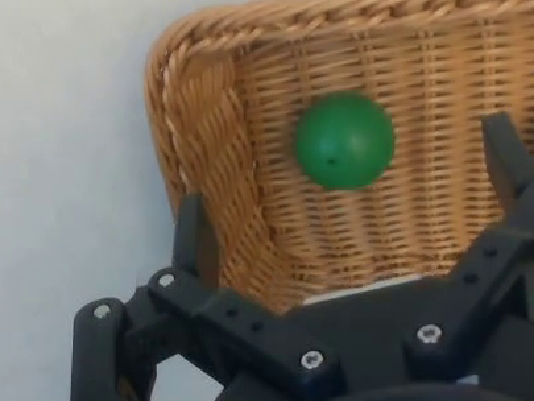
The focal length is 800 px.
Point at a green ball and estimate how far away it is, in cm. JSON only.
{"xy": [344, 131], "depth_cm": 35.0}
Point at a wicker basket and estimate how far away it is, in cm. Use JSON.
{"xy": [452, 54], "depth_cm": 35.5}
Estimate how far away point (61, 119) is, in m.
0.41
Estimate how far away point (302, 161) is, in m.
0.37
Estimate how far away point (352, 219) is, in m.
0.41
